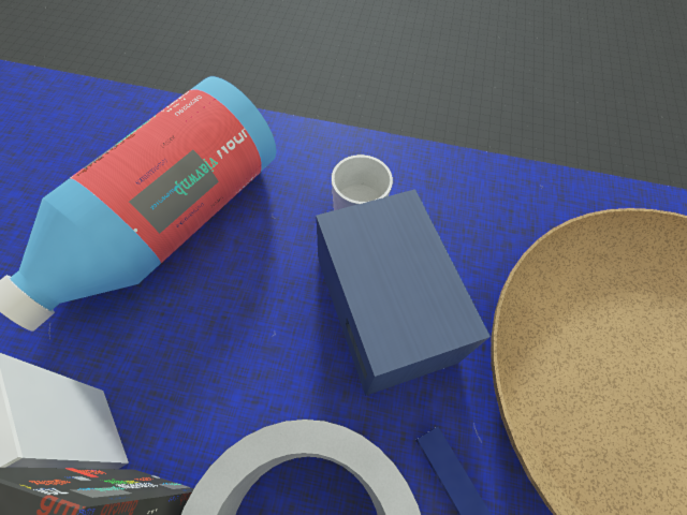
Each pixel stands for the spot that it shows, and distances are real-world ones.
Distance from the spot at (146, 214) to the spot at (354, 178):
14 centimeters
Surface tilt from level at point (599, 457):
0°
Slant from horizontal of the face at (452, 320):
0°
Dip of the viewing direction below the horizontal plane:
63°
